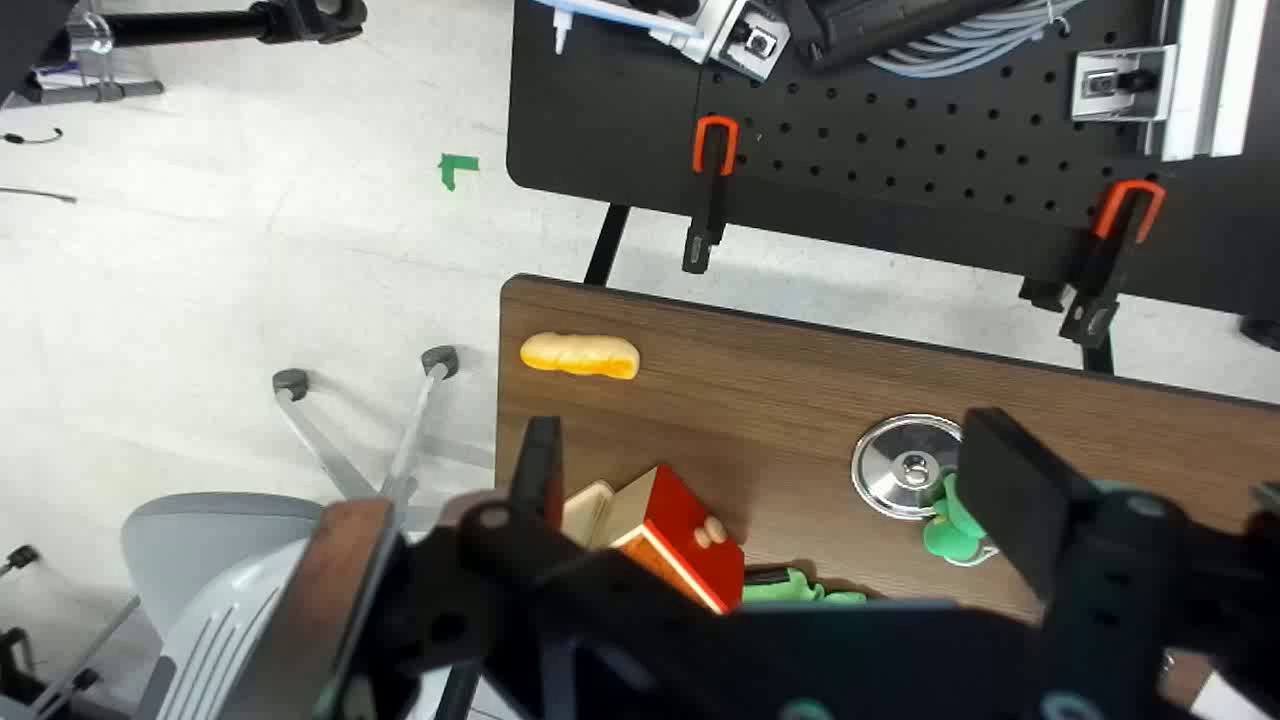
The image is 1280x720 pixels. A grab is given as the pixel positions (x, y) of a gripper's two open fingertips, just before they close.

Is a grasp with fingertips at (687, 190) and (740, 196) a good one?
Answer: Yes

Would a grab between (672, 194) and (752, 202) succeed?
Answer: Yes

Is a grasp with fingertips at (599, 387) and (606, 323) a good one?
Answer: Yes

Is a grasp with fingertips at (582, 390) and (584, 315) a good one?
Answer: Yes

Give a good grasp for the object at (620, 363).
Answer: [[581, 378], [582, 328]]

